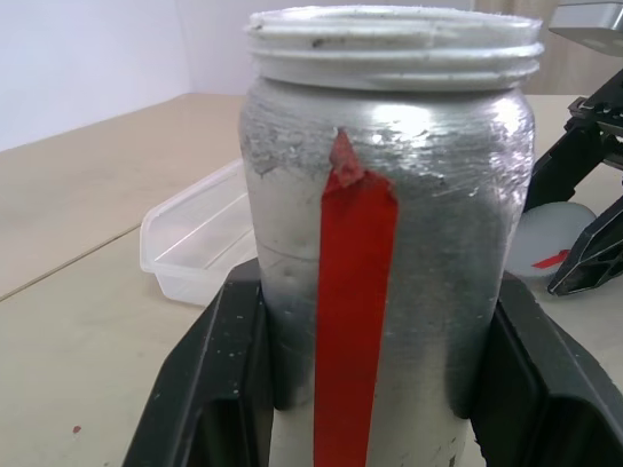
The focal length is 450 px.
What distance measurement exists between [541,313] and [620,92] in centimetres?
18.4

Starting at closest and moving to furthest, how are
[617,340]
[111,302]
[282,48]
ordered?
[282,48]
[617,340]
[111,302]

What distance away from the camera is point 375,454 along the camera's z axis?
75mm

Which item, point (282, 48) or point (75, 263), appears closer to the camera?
point (282, 48)

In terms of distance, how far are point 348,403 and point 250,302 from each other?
0.02 meters

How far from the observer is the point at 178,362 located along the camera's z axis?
0.210 ft

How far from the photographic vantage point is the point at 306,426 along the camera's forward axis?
7.9cm

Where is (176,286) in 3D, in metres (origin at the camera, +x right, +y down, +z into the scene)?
(-0.068, 0.027, 0.229)

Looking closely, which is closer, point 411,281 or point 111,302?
point 411,281

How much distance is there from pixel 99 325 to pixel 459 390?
0.20m

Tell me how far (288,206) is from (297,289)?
1.2 centimetres

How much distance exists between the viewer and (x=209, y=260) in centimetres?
26.3

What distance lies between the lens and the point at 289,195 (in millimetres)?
63

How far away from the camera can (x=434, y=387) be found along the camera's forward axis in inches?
2.75

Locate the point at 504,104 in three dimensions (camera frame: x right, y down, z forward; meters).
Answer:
(0.026, -0.017, 0.061)

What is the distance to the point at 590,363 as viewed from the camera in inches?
2.42

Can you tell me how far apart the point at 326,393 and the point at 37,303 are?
245 mm

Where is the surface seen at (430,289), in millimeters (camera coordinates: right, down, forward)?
(16, 8, 62)

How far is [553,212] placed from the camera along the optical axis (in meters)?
0.22

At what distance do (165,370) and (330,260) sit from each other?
28 mm

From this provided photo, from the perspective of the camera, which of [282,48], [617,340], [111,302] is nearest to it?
[282,48]

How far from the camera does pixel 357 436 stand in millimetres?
71

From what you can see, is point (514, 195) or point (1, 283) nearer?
point (514, 195)
